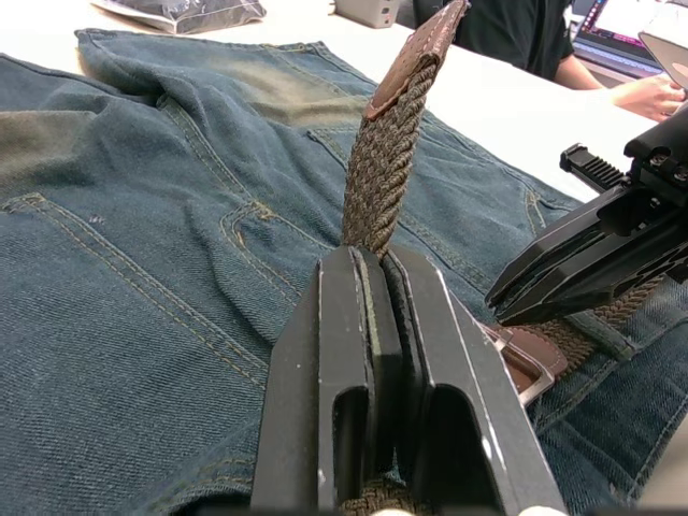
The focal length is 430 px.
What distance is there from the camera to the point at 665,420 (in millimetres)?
179

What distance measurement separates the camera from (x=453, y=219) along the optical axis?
0.28 meters

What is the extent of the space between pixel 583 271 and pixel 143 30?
0.50 meters

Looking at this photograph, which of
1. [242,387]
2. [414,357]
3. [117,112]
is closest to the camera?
[414,357]

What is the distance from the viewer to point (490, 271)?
241mm

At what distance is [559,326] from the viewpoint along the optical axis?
0.647ft

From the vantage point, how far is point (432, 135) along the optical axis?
1.302 ft

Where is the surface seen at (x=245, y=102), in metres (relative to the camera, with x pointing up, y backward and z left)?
(0.121, -0.337, 0.077)

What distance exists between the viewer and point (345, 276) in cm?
7.4

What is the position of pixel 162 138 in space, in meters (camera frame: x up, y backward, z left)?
(0.073, -0.262, 0.111)

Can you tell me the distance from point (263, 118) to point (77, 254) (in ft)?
0.59

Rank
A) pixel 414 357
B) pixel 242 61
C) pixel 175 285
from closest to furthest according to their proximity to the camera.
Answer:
pixel 414 357
pixel 175 285
pixel 242 61

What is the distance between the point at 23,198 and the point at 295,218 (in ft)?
0.45

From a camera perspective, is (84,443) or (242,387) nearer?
(84,443)

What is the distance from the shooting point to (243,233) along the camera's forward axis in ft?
0.72

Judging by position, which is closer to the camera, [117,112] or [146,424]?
[146,424]

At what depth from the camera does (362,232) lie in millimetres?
97

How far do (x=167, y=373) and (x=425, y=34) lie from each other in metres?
0.14

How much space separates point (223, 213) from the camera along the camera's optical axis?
230 millimetres

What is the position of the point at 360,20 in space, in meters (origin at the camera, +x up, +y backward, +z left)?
(0.412, -0.742, -0.031)

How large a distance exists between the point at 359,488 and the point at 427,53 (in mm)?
86

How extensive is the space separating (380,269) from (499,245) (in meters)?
0.20

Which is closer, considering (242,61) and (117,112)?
(117,112)
